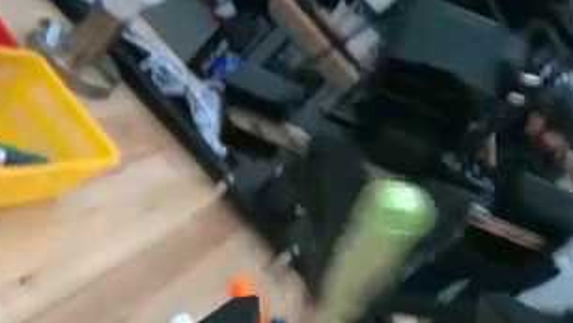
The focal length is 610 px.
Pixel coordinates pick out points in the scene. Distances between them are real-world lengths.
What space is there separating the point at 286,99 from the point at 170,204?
31.7 cm

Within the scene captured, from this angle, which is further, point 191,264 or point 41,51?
point 41,51

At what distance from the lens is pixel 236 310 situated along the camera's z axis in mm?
96

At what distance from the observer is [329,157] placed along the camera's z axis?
28.7 centimetres

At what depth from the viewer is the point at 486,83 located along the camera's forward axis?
0.866ft

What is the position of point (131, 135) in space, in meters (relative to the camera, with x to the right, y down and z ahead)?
(-0.159, -0.026, 0.641)

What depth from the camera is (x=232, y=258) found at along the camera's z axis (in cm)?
60.6

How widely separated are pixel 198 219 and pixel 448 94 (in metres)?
0.388

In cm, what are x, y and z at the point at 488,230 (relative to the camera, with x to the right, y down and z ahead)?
(10.3, 3.5, 30.2)

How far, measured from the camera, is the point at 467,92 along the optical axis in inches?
10.50

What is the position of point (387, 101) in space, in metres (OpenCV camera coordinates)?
(0.049, -0.028, 0.295)

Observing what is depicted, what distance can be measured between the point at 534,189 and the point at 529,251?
33mm

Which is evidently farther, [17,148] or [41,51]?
[41,51]

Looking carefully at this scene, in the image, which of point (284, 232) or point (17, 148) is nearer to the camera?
point (17, 148)

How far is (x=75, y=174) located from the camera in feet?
1.453

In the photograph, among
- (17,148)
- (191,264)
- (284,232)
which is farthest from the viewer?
(284,232)

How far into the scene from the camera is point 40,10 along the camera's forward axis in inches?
27.16

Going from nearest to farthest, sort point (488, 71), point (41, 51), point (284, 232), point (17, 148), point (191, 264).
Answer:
point (488, 71), point (17, 148), point (191, 264), point (41, 51), point (284, 232)

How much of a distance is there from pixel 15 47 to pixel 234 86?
0.829 ft

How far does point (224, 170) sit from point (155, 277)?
0.220 meters

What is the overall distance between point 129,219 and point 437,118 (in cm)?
32.6

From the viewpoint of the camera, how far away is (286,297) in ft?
2.058

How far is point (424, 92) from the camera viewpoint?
0.927 feet
